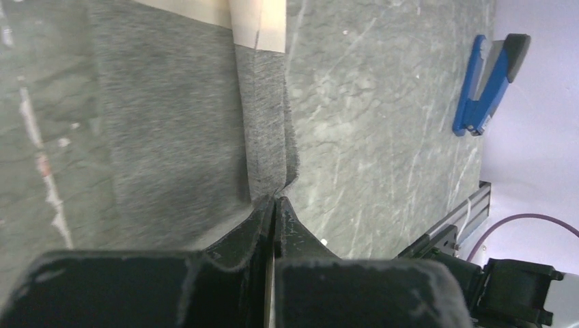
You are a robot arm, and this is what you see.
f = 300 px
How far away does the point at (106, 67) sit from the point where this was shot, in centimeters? Approximately 13.7 centimeters.
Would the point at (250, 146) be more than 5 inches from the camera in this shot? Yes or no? yes
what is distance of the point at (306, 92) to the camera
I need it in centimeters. I'd say 22.4 centimeters.
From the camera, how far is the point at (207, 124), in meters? That's 0.175 meters.
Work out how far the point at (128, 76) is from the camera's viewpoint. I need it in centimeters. I'd say 14.4 centimeters.
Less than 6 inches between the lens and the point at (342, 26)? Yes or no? no
